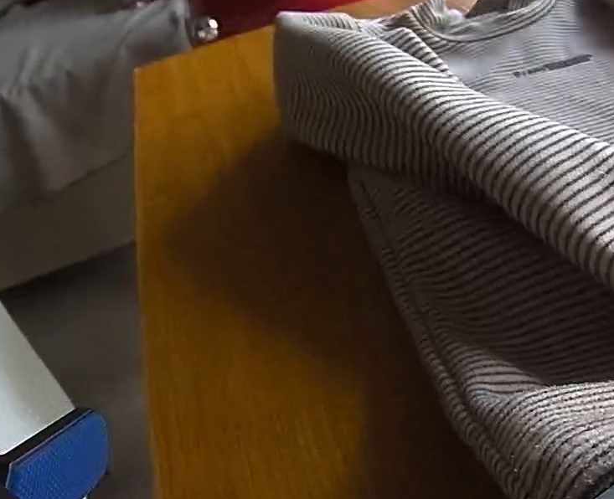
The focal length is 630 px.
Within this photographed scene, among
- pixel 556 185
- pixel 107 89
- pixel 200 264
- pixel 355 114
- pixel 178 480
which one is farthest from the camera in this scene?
pixel 107 89

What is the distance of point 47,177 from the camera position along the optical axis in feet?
3.224

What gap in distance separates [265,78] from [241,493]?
0.319m

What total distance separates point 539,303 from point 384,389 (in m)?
0.065

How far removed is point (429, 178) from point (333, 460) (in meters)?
0.102

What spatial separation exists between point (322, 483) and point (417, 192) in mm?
107

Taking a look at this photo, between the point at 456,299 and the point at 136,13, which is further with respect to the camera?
the point at 136,13

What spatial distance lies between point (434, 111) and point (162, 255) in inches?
6.17

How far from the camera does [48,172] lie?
977 mm

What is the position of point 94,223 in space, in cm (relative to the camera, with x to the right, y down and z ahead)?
(-38.3, -4.7, 108.5)

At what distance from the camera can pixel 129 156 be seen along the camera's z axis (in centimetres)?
102.9

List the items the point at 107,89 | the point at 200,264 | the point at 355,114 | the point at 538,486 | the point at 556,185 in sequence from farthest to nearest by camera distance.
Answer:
the point at 107,89
the point at 200,264
the point at 355,114
the point at 556,185
the point at 538,486

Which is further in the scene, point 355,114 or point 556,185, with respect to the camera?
point 355,114

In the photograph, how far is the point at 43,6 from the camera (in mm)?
1205

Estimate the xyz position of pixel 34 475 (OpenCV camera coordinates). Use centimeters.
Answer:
(-4.9, 4.1, 10.0)

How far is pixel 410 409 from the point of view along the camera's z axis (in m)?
0.203

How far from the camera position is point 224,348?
0.798 feet

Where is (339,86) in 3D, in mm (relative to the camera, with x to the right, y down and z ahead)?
(14, -68, 255)

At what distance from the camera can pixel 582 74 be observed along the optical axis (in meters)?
0.294

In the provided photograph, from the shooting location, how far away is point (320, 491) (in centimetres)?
18.6

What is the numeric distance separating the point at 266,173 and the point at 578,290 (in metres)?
0.202

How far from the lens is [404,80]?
0.221 meters
